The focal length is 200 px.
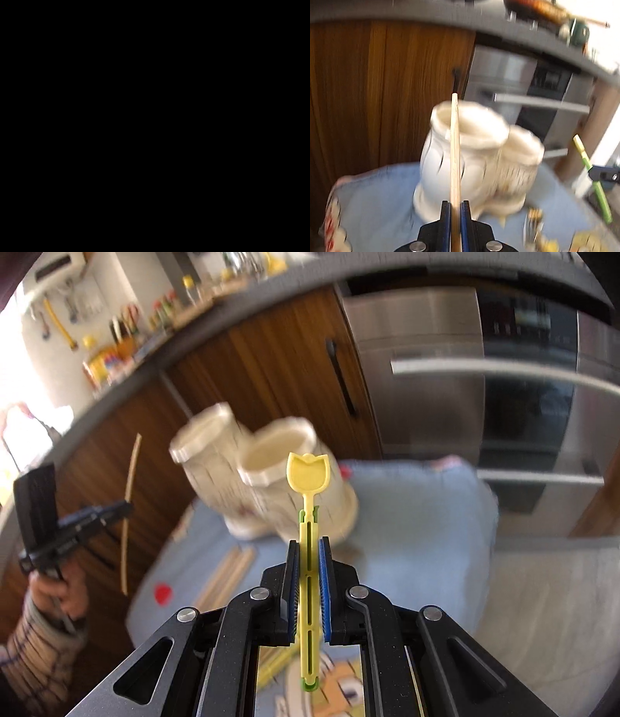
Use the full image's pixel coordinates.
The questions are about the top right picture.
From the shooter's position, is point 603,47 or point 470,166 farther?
point 603,47

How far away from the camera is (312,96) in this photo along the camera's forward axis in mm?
307

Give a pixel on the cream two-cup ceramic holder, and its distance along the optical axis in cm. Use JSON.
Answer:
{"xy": [479, 167], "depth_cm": 19.3}

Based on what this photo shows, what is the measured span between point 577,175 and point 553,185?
971 mm

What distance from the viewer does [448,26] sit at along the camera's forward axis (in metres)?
0.369

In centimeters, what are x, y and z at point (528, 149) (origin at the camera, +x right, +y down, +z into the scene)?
(9.3, 3.2, 28.5)

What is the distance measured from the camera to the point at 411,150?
1.603 ft

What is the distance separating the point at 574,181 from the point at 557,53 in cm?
104.9

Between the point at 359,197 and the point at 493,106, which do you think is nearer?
the point at 359,197

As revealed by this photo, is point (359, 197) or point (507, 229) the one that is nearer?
point (359, 197)

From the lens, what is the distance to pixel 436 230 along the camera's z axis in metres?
0.085

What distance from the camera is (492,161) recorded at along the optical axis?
0.201 meters

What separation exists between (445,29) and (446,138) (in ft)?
0.917

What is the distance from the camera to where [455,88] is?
0.430m

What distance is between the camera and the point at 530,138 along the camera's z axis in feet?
0.961

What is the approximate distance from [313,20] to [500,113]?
499 millimetres

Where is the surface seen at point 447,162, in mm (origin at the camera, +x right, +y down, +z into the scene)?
(-17, 35, 192)

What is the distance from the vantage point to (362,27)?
0.968ft
